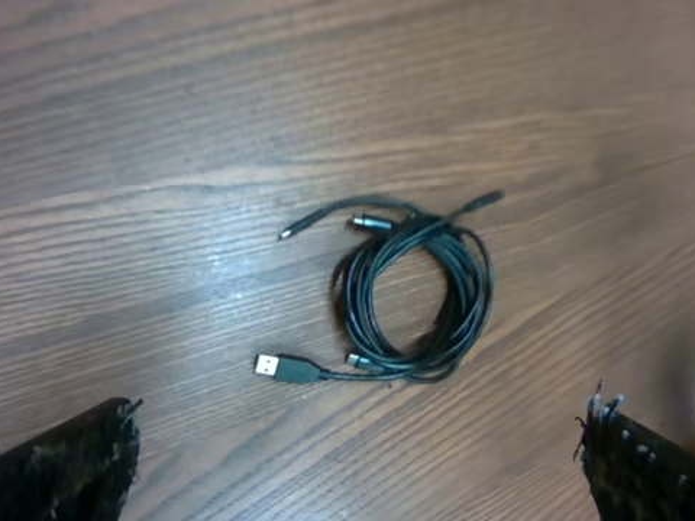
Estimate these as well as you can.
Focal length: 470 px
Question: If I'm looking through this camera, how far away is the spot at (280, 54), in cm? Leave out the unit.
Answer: 34.2

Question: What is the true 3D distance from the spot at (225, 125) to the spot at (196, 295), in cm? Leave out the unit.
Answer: 11.6

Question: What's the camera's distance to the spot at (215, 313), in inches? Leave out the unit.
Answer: 12.0

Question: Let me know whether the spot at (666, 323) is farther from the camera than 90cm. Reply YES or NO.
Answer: NO

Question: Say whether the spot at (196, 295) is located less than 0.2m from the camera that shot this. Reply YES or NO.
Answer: NO

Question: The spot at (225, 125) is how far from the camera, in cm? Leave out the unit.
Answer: 32.1

